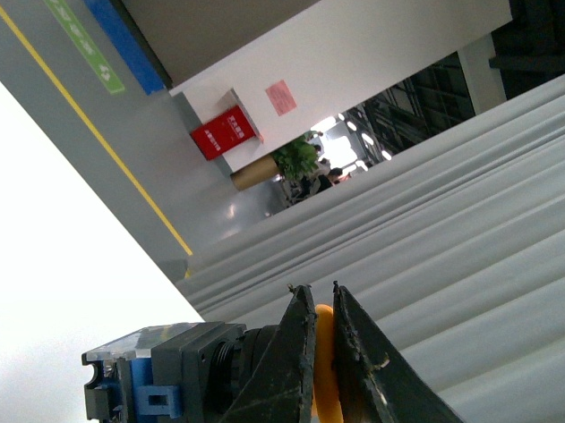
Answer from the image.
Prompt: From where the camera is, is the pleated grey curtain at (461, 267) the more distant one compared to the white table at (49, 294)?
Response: Yes

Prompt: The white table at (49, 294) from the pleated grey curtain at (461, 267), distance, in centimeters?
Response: 111.6 centimeters

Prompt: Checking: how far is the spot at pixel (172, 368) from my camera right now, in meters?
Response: 0.115 meters

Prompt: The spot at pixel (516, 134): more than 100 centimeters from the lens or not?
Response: Yes

